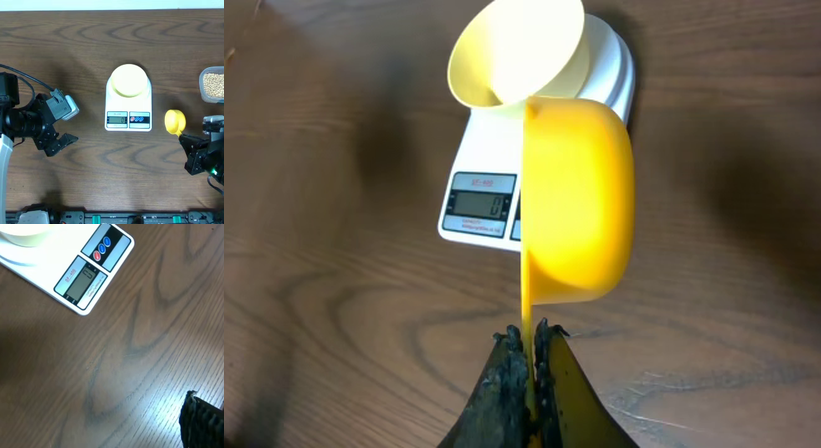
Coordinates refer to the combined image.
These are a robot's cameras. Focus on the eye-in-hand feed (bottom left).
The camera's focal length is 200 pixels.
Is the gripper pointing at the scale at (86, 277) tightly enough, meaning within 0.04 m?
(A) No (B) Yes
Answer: B
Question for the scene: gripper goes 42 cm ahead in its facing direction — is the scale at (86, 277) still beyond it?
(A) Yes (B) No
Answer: B
